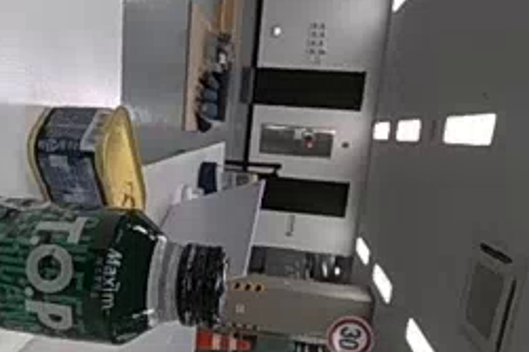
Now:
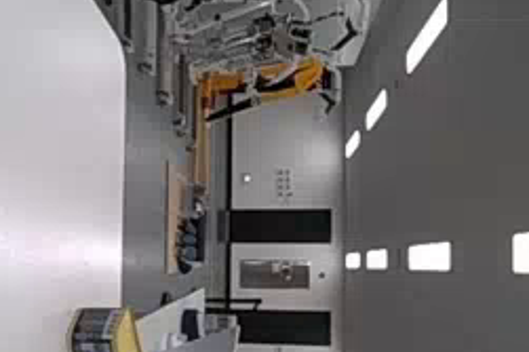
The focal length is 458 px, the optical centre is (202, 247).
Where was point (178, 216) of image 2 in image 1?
[199, 67]
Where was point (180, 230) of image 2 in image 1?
[200, 84]
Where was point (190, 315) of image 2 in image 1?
[209, 167]
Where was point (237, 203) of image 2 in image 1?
[263, 59]
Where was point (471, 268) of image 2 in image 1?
[513, 144]
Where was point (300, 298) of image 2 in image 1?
[320, 167]
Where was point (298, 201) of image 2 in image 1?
[330, 61]
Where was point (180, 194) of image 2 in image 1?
[203, 42]
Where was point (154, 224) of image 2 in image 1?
[173, 76]
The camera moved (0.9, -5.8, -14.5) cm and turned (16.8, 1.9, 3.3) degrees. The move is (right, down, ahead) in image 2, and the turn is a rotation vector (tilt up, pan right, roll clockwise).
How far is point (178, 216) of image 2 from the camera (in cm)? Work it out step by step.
Same point in image 1: (199, 67)
Lens distortion: small
Without the rotation = (199, 67) rotated by (-16.8, -1.9, -3.3) degrees = (178, 210)
Shift in y = 210 - 216 = -6 px, too small to triangulate
Depth by eye ≈ 483.0 cm
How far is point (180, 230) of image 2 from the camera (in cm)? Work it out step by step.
Same point in image 1: (200, 84)
Lens distortion: small
Without the rotation = (200, 84) rotated by (-16.8, -1.9, -3.3) degrees = (180, 225)
Shift in y = 225 - 230 = -5 px, too small to triangulate
Depth by eye ≈ 495.2 cm
